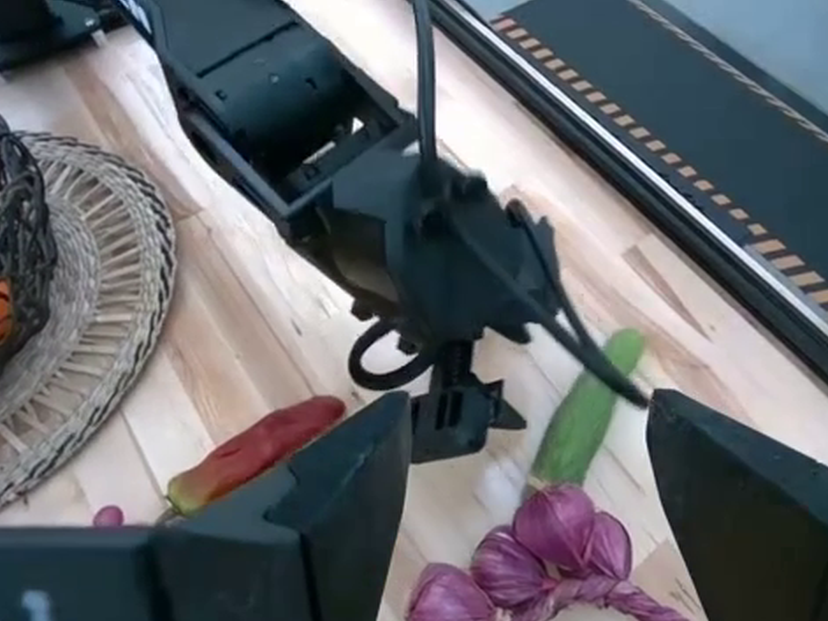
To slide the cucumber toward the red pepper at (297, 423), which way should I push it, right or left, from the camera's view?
Left.

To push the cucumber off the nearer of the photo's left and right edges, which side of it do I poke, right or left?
Left.

